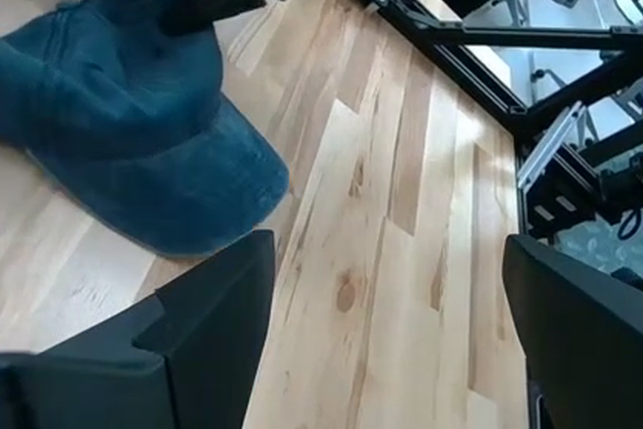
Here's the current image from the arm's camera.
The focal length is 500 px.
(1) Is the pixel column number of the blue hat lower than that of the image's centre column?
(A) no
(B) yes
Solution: (B) yes
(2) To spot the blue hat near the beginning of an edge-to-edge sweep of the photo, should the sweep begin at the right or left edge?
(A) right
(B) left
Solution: (B) left
